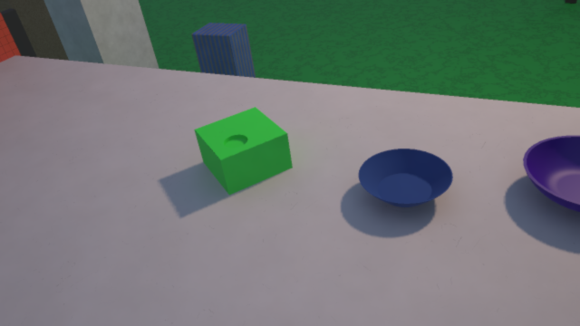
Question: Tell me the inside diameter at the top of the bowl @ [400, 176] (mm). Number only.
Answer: 91

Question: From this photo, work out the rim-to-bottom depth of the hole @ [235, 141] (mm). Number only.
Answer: 5

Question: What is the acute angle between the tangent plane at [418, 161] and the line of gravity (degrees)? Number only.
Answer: 43

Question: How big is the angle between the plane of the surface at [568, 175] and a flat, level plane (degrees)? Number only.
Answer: 2

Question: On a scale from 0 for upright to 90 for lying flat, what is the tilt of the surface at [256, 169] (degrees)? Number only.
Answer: 0

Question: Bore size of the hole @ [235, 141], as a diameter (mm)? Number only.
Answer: 28

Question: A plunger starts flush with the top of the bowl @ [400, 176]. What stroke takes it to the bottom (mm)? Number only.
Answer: 20

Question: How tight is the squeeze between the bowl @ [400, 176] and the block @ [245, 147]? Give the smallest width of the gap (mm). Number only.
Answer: 88

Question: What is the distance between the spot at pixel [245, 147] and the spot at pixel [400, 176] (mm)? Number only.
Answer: 172

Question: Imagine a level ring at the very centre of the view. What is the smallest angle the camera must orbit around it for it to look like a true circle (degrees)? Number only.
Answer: 55

